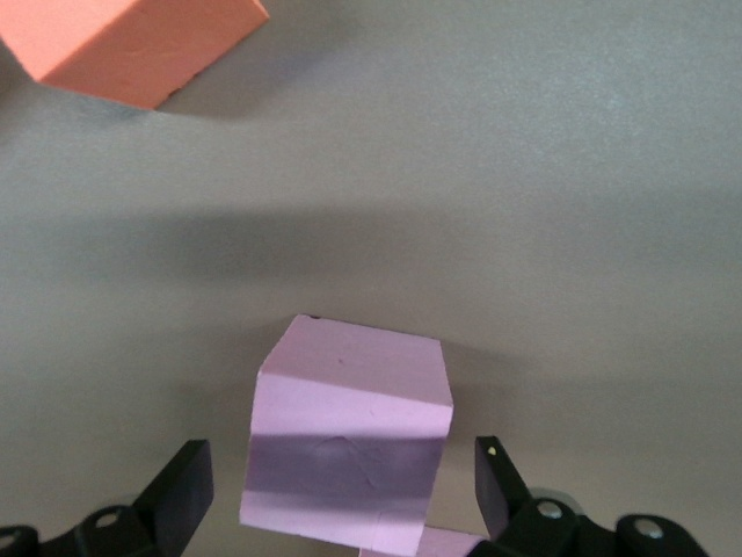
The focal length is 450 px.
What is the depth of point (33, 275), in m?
0.20
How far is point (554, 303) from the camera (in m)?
0.19
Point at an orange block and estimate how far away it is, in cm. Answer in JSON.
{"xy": [122, 51], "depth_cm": 13.7}
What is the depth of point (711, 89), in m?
0.16
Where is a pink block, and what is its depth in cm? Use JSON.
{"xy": [354, 406], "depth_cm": 14.1}
